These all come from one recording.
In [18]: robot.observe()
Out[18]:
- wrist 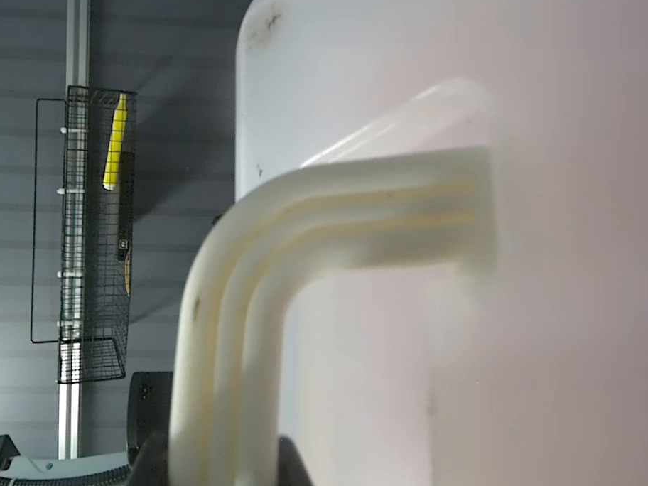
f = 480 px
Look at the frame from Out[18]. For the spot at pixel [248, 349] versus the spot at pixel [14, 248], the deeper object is the spot at pixel [14, 248].
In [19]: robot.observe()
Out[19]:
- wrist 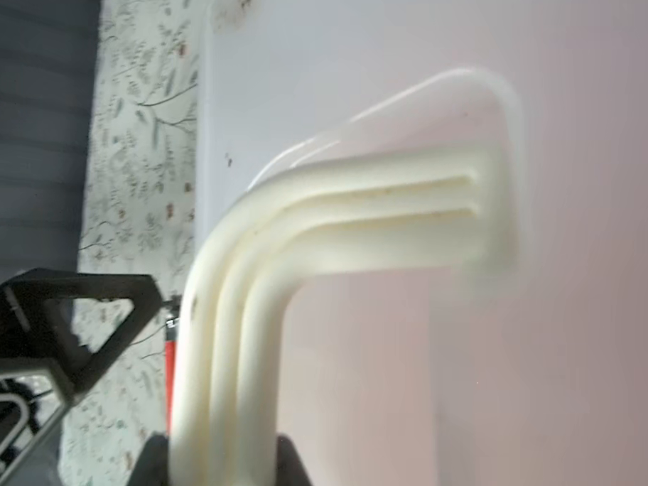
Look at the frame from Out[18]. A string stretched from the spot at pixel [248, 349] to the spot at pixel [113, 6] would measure 760 mm.
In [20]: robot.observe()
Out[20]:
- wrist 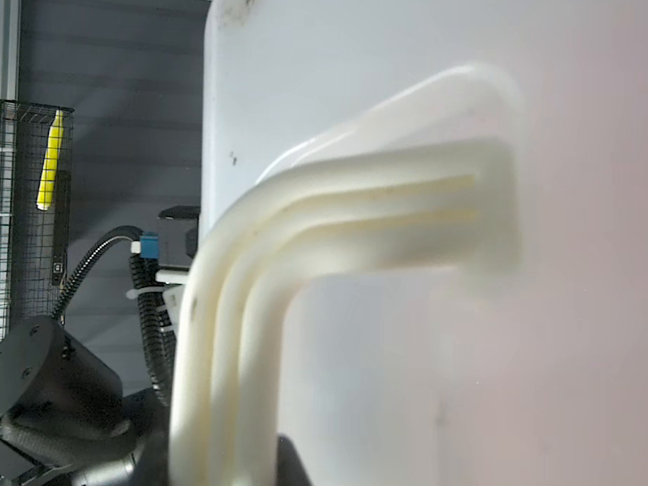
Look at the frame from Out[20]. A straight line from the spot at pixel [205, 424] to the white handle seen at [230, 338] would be 14 mm long.
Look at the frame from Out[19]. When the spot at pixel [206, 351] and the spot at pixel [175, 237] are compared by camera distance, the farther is the spot at pixel [175, 237].
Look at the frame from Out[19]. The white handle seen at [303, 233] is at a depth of 92 mm.
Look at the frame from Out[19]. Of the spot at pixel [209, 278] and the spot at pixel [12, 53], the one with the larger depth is the spot at pixel [12, 53].
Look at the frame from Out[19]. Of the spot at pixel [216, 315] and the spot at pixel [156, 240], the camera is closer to the spot at pixel [216, 315].
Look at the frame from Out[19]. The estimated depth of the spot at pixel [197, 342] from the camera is 84 mm.
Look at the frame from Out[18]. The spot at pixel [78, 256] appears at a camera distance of 689 mm.
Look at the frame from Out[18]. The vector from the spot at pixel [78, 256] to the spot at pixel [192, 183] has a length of 209 mm.
